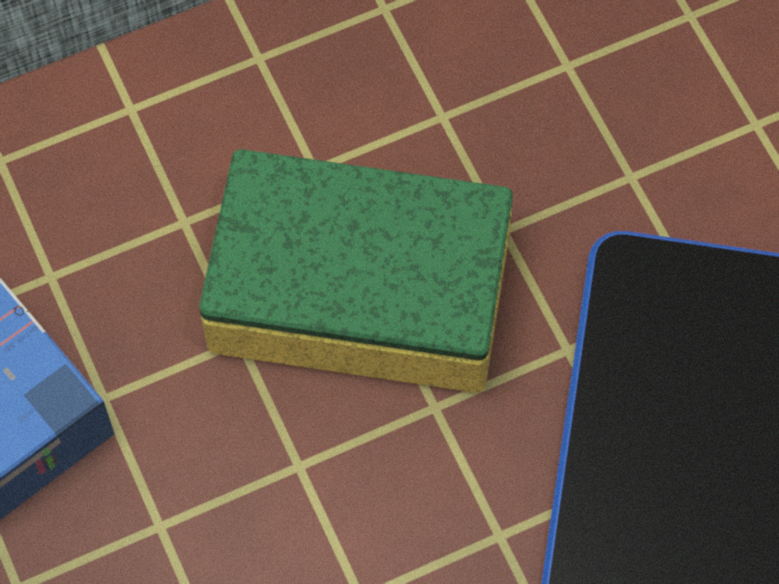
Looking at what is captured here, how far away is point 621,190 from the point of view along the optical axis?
70.4 centimetres

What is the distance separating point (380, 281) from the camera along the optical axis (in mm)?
656

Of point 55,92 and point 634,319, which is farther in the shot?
point 55,92

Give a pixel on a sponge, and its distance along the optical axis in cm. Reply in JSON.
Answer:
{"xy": [357, 270], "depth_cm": 65.7}

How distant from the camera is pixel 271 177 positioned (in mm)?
671

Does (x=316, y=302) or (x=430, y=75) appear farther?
(x=430, y=75)

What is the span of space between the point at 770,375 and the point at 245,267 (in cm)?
16.0

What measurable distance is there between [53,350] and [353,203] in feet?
0.324

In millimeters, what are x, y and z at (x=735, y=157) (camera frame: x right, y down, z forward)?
(110, -43, 708)

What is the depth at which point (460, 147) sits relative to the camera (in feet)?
2.331

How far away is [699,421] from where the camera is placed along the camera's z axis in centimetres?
66.2

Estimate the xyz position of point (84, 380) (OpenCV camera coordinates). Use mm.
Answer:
(-88, 26, 647)

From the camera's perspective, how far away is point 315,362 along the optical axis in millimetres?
672

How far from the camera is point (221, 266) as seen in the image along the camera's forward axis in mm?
658

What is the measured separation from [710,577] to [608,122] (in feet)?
0.511

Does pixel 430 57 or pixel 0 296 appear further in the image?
pixel 430 57

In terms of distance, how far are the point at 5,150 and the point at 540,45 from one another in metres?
0.176

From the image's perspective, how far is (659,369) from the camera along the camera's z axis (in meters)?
0.669
